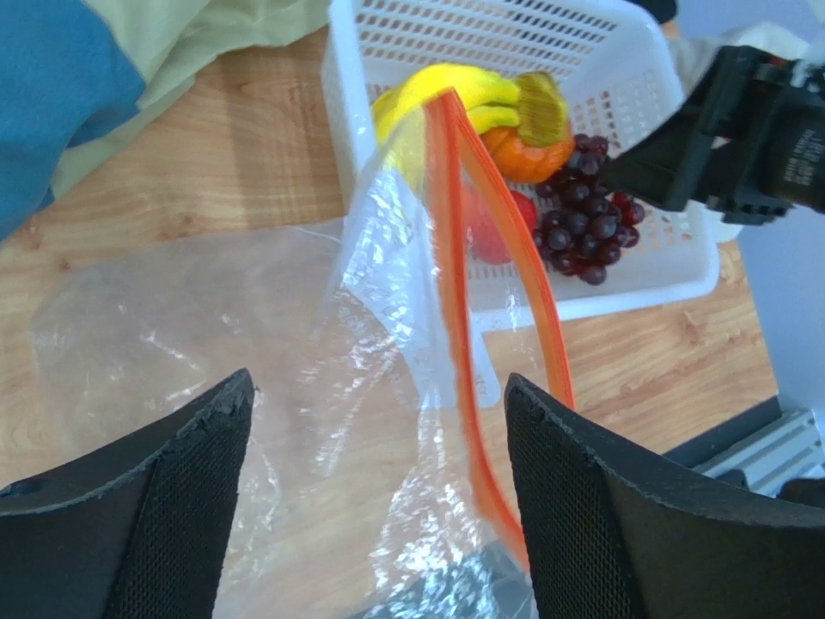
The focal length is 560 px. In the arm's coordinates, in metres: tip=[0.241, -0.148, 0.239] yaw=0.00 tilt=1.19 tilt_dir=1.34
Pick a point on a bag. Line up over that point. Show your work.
Bag: pixel (382, 458)
Going straight down, the gripper lands at: (196, 425)
Error right in the image ≈ 0.135 m
Error up in the image ≈ -0.018 m
Image right, in the arm's axes = (cos(yaw), sin(yaw)) = (cos(0.00), sin(0.00)) = (1.000, 0.000)
Image up, in the arm's axes = (-sin(yaw), cos(yaw)) = (0.000, 1.000)
Move = error right × image right + error up × image up = 0.135 × (1.000, 0.000) + (-0.018) × (0.000, 1.000) = (0.135, -0.018) m
Goal = tip + move = (0.241, -0.148) + (0.135, -0.018) = (0.376, -0.166) m
Distance to move = √(0.135² + (-0.018)²) = 0.136 m
Already lined up (within 0.02 m)? 0.136 ≥ 0.02, so no
